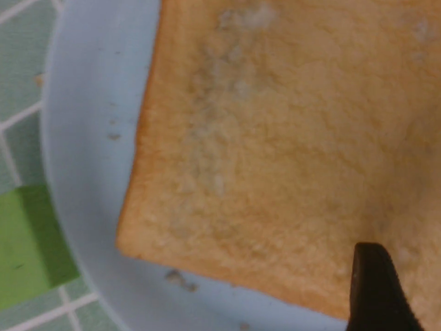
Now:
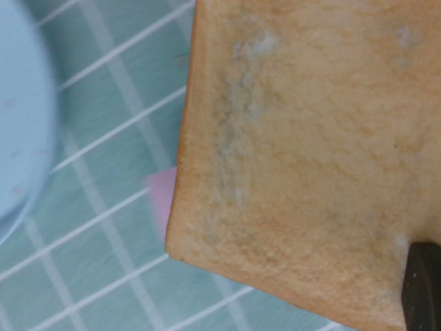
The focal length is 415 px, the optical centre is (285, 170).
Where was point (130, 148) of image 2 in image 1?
out of view
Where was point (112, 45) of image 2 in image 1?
out of view
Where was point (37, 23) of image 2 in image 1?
out of view
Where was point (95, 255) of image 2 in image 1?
out of view
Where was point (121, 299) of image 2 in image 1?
out of view
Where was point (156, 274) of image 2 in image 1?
out of view
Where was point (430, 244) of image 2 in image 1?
on the gripper
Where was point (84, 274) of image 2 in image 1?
out of view
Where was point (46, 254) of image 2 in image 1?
out of view
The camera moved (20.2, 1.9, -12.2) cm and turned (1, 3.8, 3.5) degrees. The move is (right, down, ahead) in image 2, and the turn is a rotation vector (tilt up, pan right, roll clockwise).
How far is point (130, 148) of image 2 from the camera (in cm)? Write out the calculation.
Same point in image 1: out of view, so can't triangulate
Depth ~ 25.2 cm
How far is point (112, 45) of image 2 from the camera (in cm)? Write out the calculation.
Same point in image 1: out of view, so can't triangulate
Depth ~ 25.1 cm
